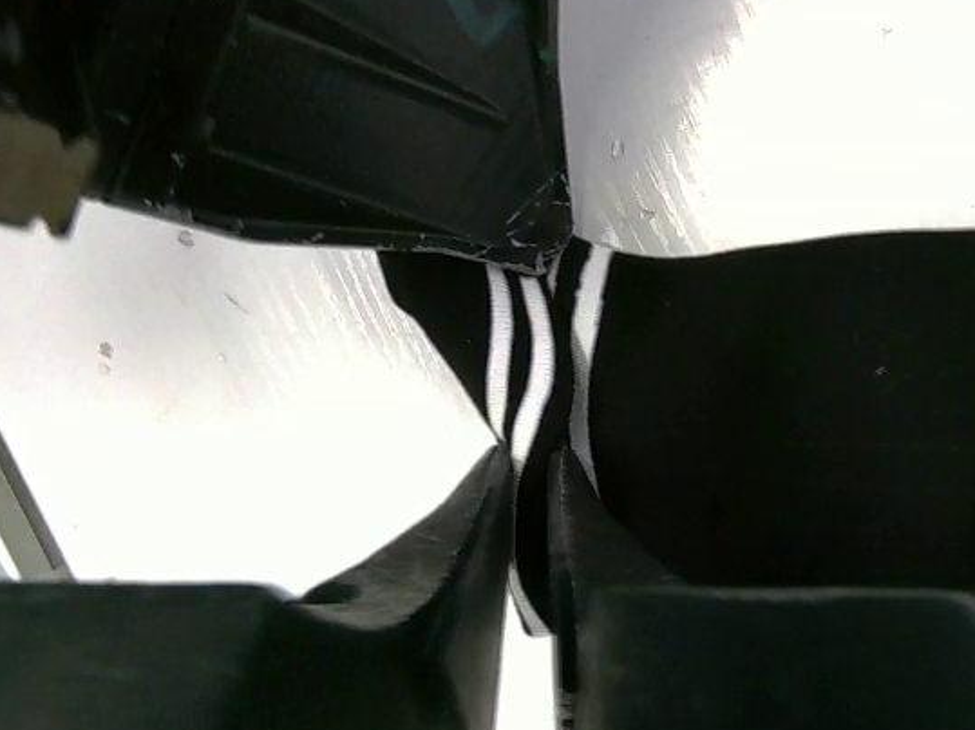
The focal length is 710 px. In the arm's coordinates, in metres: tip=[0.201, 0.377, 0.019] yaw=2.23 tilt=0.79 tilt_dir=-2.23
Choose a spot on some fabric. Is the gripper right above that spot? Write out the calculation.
Fabric: at (878, 409)
Going straight down, the gripper lands at: (532, 465)
Offset right in the image ≈ 0.067 m
Offset up in the image ≈ 0.014 m
Image right, in the arm's axes = (cos(yaw), sin(yaw)) = (cos(2.23), sin(2.23)) = (-0.612, 0.790)
Image up, in the arm's axes = (-sin(yaw), cos(yaw)) = (-0.790, -0.612)
Move = offset right · image right + offset up · image up = 0.067 · (-0.612, 0.790) + 0.014 · (-0.790, -0.612) = (-0.052, 0.044) m
Goal = tip + move = (0.201, 0.377) + (-0.052, 0.044) = (0.149, 0.421) m
Length of the move = √((-0.052)² + 0.044²) = 0.068 m
Lined up (within 0.02 m)? 0.068 ≥ 0.02, so no
